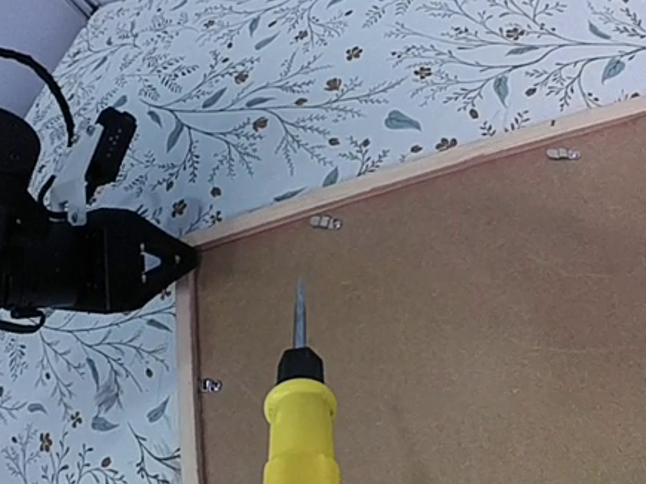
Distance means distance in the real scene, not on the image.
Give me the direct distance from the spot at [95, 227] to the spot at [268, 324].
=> 5.2 in
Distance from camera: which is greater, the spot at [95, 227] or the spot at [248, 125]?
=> The spot at [248, 125]
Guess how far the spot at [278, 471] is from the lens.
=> 3.9 in
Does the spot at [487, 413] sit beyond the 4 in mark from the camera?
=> Yes
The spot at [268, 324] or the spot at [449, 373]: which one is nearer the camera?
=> The spot at [449, 373]
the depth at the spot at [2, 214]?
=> 8.5 in
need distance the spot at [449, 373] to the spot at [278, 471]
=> 8.1 in
